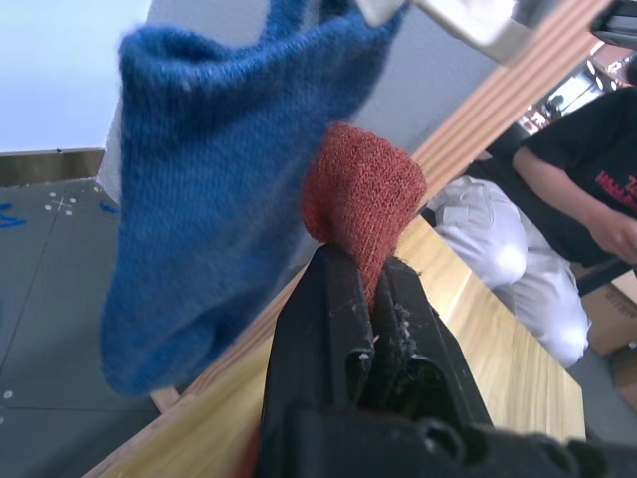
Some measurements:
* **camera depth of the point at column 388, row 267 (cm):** 7.7
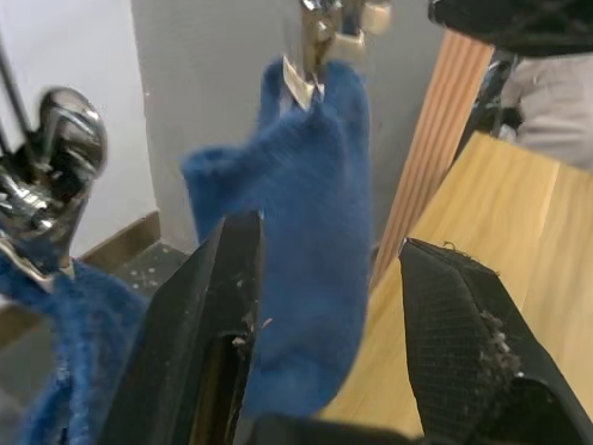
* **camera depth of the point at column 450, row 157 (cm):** 48.8
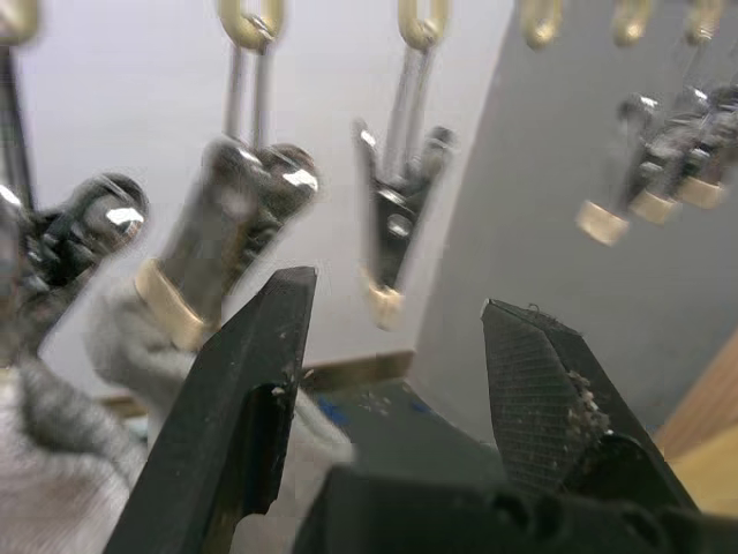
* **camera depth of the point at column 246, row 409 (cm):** 6.5
